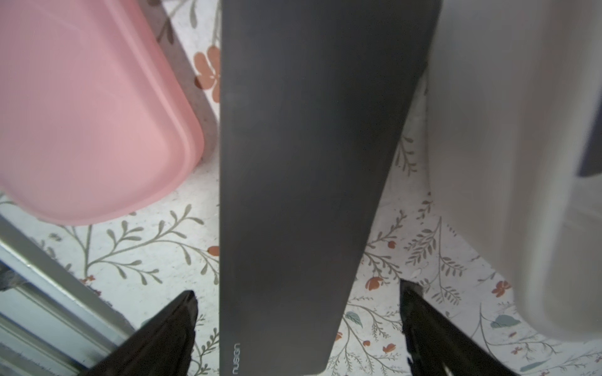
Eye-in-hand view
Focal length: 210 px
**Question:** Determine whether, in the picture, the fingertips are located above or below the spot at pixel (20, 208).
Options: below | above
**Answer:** below

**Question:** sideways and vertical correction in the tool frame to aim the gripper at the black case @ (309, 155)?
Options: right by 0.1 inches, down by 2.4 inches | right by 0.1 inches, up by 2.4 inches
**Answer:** right by 0.1 inches, up by 2.4 inches

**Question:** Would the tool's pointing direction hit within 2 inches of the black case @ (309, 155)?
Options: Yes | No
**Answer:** No

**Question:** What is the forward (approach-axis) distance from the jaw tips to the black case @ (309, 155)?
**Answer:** 0.5 inches

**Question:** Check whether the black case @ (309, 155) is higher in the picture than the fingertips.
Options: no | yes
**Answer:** yes

